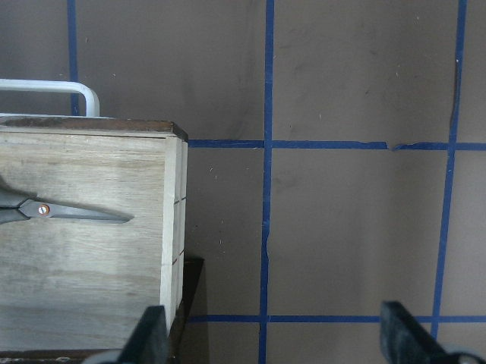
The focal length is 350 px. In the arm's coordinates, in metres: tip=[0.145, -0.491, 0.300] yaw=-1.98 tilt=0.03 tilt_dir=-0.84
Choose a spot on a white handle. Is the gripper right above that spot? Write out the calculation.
White handle: pixel (9, 85)
Where the gripper would land: (252, 210)
Error right in the picture ≈ -0.211 m
Error up in the picture ≈ 0.136 m
Picture right, in the arm's axes = (cos(yaw), sin(yaw)) = (cos(-1.98), sin(-1.98)) = (-0.398, -0.917)
Picture up, in the arm's axes = (-sin(yaw), cos(yaw)) = (0.917, -0.398)
Move = error right · picture right + error up · picture up = -0.211 · (-0.398, -0.917) + 0.136 · (0.917, -0.398) = (0.209, 0.139) m
Target = tip + move = (0.145, -0.491) + (0.209, 0.139) = (0.354, -0.352) m
Length of the move = √(0.209² + 0.139²) = 0.251 m
Lined up (within 0.02 m)? 0.251 ≥ 0.02, so no
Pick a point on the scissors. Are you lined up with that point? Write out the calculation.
Scissors: pixel (17, 208)
Where the gripper would land: (252, 210)
Error right in the picture ≈ -0.227 m
Error up in the picture ≈ 0.026 m
Picture right, in the arm's axes = (cos(yaw), sin(yaw)) = (cos(-1.98), sin(-1.98)) = (-0.398, -0.917)
Picture up, in the arm's axes = (-sin(yaw), cos(yaw)) = (0.917, -0.398)
Move = error right · picture right + error up · picture up = -0.227 · (-0.398, -0.917) + 0.026 · (0.917, -0.398) = (0.114, 0.198) m
Target = tip + move = (0.145, -0.491) + (0.114, 0.198) = (0.259, -0.293) m
Length of the move = √(0.114² + 0.198²) = 0.228 m
Lined up (within 0.02 m)? 0.228 ≥ 0.02, so no
